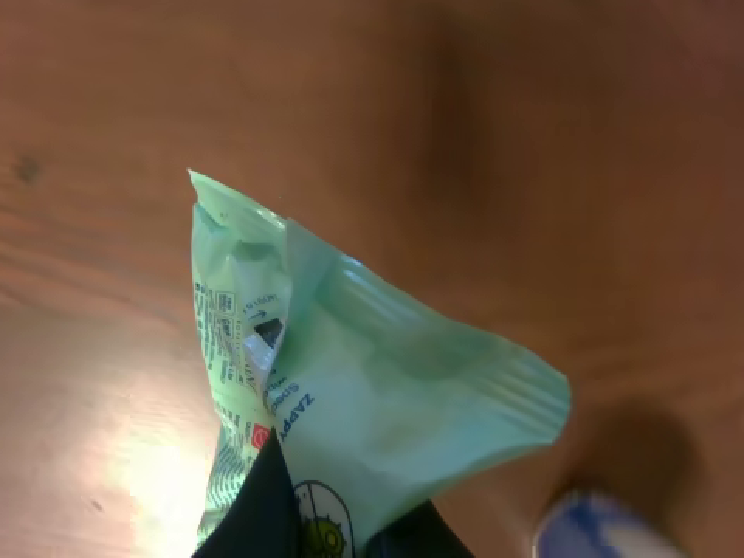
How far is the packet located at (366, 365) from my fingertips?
2.6cm.
